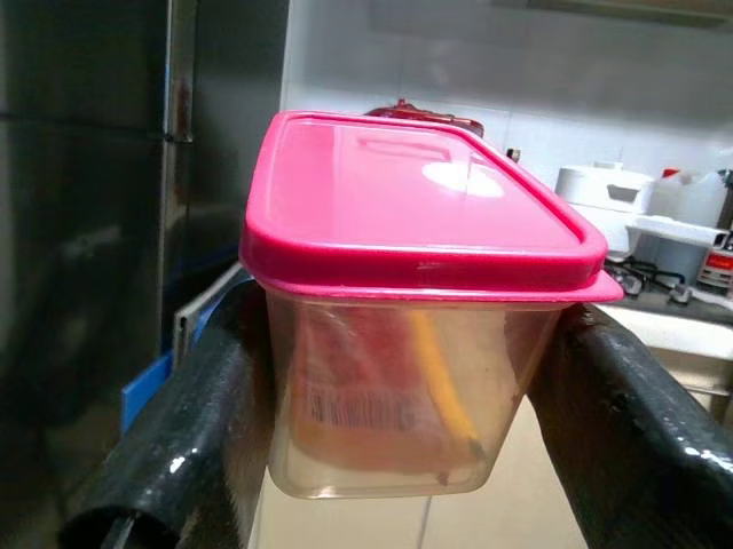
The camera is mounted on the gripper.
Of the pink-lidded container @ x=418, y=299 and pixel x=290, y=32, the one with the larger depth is pixel x=290, y=32.
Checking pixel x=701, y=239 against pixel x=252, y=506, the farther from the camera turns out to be pixel x=701, y=239.
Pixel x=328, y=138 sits 4.9 inches from the camera.
